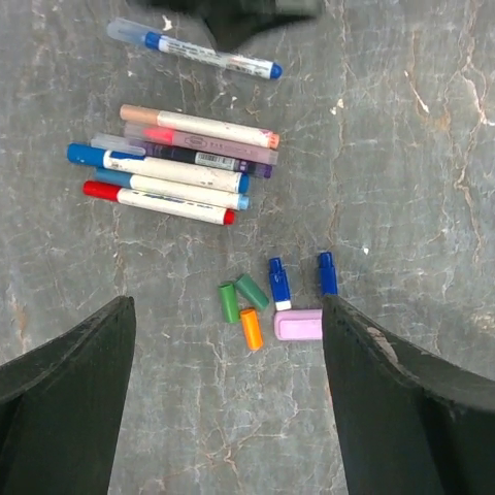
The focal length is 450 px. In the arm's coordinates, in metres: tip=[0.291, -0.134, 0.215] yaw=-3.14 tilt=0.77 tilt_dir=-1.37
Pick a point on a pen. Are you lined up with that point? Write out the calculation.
Pen: pixel (127, 31)
Where the gripper would land if it went straight down: (278, 239)
Gap right in the picture: about -0.115 m
Gap up in the picture: about 0.159 m
Picture right, in the arm's axes = (cos(yaw), sin(yaw)) = (cos(-3.14), sin(-3.14)) = (-1.000, -0.002)
Picture up, in the arm's axes = (-sin(yaw), cos(yaw)) = (0.002, -1.000)
Move = gap right * picture right + gap up * picture up = -0.115 * (-1.000, -0.002) + 0.159 * (0.002, -1.000) = (0.115, -0.159) m
New position = tip + move = (0.291, -0.134) + (0.115, -0.159) = (0.406, -0.293) m
Distance to move = sqrt(0.115^2 + (-0.159)^2) = 0.196 m
Lined up (within 0.02 m)? 0.196 >= 0.02, so no
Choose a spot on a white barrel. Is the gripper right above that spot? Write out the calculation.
White barrel: pixel (208, 213)
Where the gripper would land if it went straight down: (278, 239)
Gap right in the picture: about -0.052 m
Gap up in the picture: about 0.020 m
Picture right, in the arm's axes = (cos(yaw), sin(yaw)) = (cos(-3.14), sin(-3.14)) = (-1.000, -0.002)
Picture up, in the arm's axes = (-sin(yaw), cos(yaw)) = (0.002, -1.000)
Move = gap right * picture right + gap up * picture up = -0.052 * (-1.000, -0.002) + 0.020 * (0.002, -1.000) = (0.052, -0.020) m
New position = tip + move = (0.291, -0.134) + (0.052, -0.020) = (0.343, -0.154) m
Distance to move = sqrt(0.052^2 + (-0.020)^2) = 0.056 m
Lined up (within 0.02 m)? 0.056 >= 0.02, so no
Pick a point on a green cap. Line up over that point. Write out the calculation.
Green cap: pixel (245, 286)
Where the gripper would land if it went straight down: (278, 239)
Gap right in the picture: about -0.024 m
Gap up in the picture: about -0.036 m
Picture right, in the arm's axes = (cos(yaw), sin(yaw)) = (cos(-3.14), sin(-3.14)) = (-1.000, -0.002)
Picture up, in the arm's axes = (-sin(yaw), cos(yaw)) = (0.002, -1.000)
Move = gap right * picture right + gap up * picture up = -0.024 * (-1.000, -0.002) + (-0.036) * (0.002, -1.000) = (0.024, 0.036) m
New position = tip + move = (0.291, -0.134) + (0.024, 0.036) = (0.315, -0.098) m
Distance to move = sqrt(0.024^2 + 0.036^2) = 0.043 m
Lined up before the move (within 0.02 m)? 0.043 >= 0.02, so no
